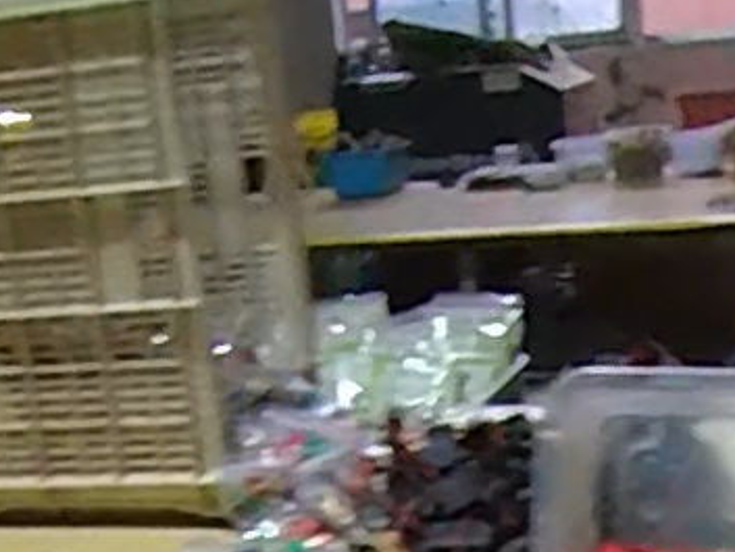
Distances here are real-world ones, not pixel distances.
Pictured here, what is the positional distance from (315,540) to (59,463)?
0.261m

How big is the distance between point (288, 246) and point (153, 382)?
1.304ft

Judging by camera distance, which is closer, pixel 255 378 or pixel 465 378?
pixel 255 378

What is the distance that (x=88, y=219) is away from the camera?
111.4 centimetres

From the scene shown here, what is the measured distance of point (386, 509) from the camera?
3.424ft

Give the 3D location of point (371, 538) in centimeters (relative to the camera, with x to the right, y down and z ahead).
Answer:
(0.3, 21.6, 102.5)

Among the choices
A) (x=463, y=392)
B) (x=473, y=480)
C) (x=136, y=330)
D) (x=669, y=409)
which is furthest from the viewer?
(x=463, y=392)

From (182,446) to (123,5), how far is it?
0.393 m

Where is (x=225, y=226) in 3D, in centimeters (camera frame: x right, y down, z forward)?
(-16.2, -5.7, 140.9)

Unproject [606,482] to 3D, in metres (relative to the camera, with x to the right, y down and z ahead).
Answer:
(0.178, 0.154, 0.937)

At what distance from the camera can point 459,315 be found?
190.6cm

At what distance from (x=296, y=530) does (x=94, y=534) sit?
21.0cm

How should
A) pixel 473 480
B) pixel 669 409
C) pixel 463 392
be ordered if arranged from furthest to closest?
pixel 463 392, pixel 473 480, pixel 669 409

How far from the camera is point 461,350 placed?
1.826 metres

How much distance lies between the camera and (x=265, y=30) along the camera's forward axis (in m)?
1.361

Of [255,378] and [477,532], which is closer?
[477,532]

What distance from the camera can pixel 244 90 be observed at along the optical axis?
1350 millimetres

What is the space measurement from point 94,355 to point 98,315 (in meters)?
0.043

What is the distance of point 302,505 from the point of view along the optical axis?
105.6 centimetres

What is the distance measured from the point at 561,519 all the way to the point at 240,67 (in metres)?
0.677

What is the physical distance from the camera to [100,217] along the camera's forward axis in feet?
3.660

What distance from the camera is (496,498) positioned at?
0.991 meters

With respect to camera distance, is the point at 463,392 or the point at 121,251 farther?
the point at 463,392
